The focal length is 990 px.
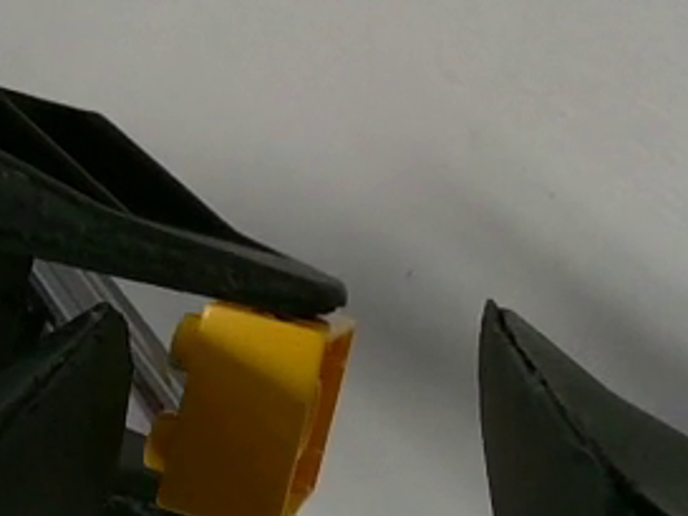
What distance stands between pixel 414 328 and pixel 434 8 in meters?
0.123

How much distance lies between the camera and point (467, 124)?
1.186 feet

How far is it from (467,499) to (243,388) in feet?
0.815

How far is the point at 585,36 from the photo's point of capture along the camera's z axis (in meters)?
0.323

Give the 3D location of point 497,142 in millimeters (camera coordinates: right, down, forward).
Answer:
(55, -42, 353)

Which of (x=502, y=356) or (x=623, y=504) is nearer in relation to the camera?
(x=623, y=504)

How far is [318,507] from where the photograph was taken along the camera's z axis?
439mm

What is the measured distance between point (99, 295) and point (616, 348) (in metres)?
0.316

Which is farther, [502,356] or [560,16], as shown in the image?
[560,16]

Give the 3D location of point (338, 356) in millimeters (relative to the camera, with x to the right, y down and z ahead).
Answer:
(-1, 15, 156)

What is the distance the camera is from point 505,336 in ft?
0.429

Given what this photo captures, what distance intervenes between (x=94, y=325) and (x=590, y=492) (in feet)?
0.239

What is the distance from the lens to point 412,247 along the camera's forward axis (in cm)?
38.6

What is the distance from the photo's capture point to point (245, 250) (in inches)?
6.49

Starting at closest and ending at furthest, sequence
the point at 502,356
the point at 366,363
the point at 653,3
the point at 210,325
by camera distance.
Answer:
1. the point at 502,356
2. the point at 210,325
3. the point at 653,3
4. the point at 366,363

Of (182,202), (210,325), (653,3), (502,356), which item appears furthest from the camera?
(653,3)

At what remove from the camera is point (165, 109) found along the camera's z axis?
49.4 cm

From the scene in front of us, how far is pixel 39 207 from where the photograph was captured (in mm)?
152

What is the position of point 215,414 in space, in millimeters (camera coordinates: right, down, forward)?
(-19, 23, 150)

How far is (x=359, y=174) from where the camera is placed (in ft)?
1.320

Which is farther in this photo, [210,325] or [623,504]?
[210,325]
